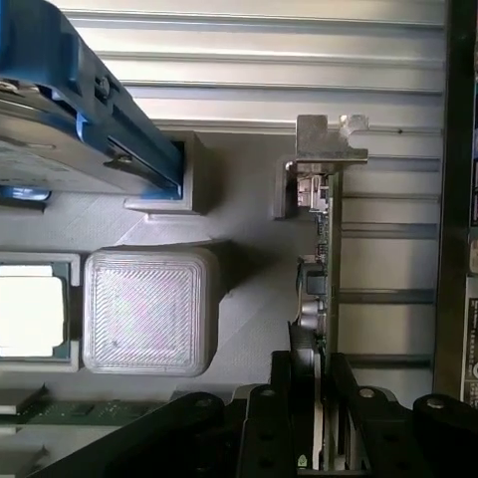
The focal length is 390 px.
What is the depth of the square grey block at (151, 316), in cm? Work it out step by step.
True size ≈ 2.8 cm
Edges: (150, 375), (153, 246)
Size in the image = √((153 − 150)² + (375 − 246)²) = 129 px
Depth = focal length × true size ÷ size in the image = 390 × 2.8 ÷ 129 = 8.5 cm
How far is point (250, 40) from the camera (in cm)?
22.9
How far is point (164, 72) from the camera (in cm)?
22.9
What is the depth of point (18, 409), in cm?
20.0
